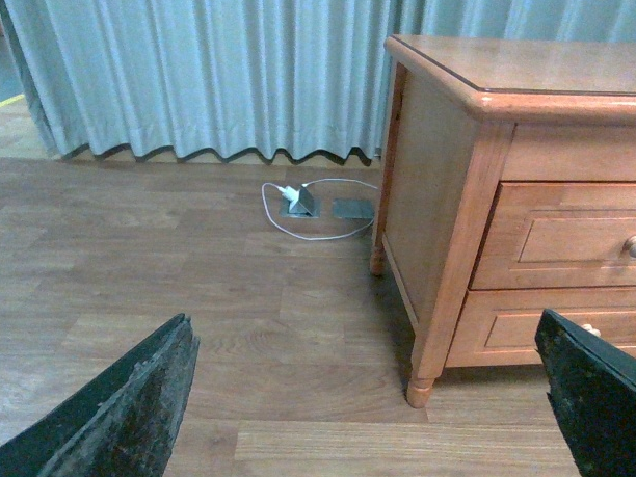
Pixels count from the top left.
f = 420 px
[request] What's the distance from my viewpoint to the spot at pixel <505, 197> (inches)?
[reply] 17.5
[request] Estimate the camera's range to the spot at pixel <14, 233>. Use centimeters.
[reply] 108.0
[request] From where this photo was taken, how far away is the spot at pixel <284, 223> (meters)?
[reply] 1.178
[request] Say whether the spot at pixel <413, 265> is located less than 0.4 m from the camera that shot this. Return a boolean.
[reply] false
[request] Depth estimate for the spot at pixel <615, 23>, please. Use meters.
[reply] 1.165
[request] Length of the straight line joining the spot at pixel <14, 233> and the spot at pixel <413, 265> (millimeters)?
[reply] 1034
